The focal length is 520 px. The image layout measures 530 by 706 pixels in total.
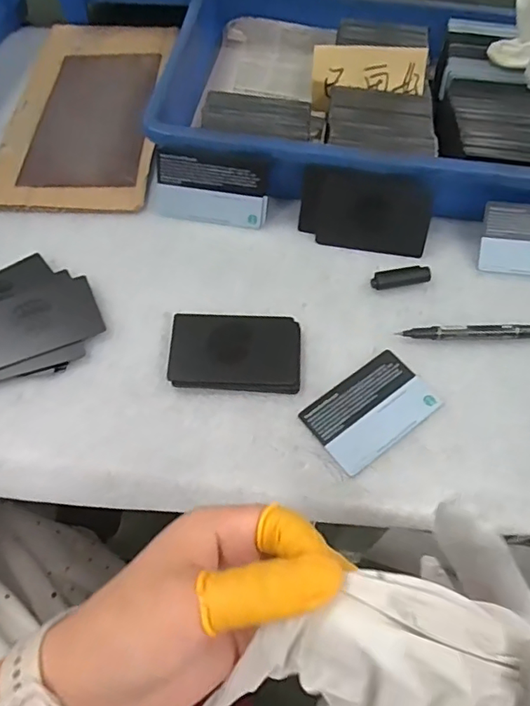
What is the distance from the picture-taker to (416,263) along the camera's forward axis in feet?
1.35

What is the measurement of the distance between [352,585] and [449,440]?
0.18 meters

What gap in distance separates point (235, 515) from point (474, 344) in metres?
0.23

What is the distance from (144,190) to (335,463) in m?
0.27

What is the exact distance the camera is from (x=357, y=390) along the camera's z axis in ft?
1.16

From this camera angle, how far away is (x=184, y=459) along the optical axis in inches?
12.89

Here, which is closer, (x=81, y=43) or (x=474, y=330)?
(x=474, y=330)

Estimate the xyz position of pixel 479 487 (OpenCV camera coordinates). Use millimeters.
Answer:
(133, 83, 325)

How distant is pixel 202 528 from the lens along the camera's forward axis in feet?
0.70

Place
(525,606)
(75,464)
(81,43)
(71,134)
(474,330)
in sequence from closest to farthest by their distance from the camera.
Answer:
(525,606) < (75,464) < (474,330) < (71,134) < (81,43)

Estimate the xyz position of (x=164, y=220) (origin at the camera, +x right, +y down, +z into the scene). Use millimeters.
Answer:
(-82, -108, 427)

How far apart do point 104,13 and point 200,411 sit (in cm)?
47.0

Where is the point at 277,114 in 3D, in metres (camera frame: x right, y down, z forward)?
(0.010, -0.188, 0.411)

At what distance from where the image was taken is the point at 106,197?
432 mm

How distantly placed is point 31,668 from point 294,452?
179mm

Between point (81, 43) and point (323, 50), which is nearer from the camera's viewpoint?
point (323, 50)

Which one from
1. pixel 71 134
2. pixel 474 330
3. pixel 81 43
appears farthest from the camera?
pixel 81 43

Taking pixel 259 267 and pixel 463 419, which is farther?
pixel 259 267

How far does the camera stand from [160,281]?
1.282ft

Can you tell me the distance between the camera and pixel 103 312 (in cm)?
37.1

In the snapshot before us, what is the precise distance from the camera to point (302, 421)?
0.34 metres

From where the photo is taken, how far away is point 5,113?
48.6 cm

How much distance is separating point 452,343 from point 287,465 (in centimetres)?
14.9
